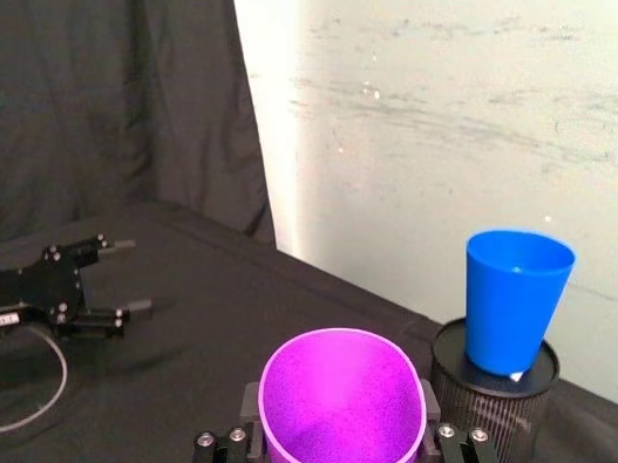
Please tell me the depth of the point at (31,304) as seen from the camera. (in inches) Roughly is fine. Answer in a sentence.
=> The point at (31,304) appears at a camera distance of 14 in.
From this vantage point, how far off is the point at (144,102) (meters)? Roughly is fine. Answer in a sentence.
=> From where the picture was taken, the point at (144,102) is about 0.84 m away.
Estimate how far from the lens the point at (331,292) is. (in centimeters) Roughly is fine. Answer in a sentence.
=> From the lens, the point at (331,292) is about 58 cm away.
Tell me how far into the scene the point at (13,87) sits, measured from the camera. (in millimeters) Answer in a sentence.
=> The range from the camera to the point at (13,87) is 708 mm.
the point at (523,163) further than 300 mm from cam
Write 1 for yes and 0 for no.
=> 1
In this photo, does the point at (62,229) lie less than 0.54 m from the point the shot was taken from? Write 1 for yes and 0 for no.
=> 0
